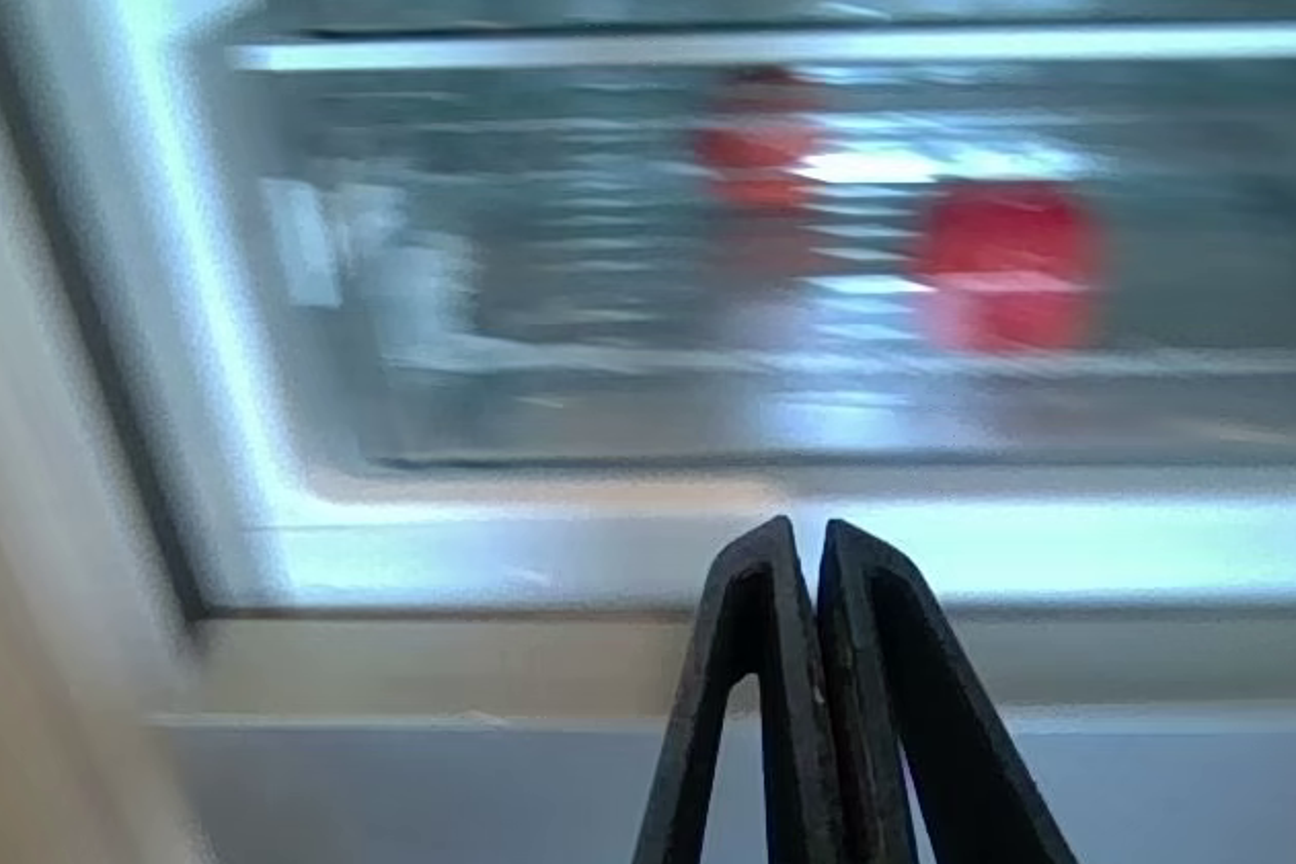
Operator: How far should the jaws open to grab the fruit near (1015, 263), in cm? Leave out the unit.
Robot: 7.5
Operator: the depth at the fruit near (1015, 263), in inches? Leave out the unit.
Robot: 19.9
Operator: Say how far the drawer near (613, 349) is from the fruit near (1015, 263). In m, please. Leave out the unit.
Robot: 0.157
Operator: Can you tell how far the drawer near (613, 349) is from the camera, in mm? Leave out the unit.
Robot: 516
